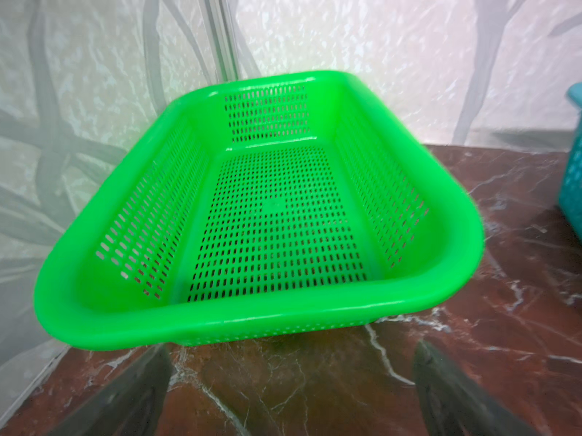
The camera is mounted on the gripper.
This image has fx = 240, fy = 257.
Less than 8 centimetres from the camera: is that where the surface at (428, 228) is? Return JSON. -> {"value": false}
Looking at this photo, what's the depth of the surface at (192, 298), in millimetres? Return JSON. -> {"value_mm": 229}
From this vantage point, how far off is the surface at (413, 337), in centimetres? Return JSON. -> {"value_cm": 19.1}
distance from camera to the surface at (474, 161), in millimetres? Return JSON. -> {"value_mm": 341}
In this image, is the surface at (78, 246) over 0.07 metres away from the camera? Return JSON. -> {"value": true}
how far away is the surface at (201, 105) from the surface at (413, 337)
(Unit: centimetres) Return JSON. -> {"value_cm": 37.9}
